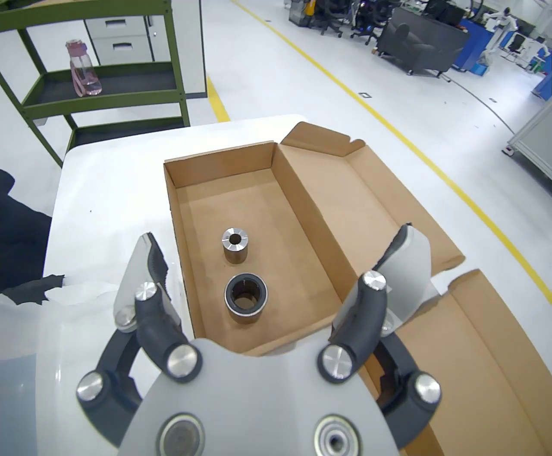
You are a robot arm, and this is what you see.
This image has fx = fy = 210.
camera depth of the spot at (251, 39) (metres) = 2.49
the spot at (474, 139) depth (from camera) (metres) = 1.69
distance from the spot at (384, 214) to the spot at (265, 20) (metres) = 4.06
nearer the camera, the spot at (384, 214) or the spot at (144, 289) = spot at (144, 289)
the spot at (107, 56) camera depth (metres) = 1.28
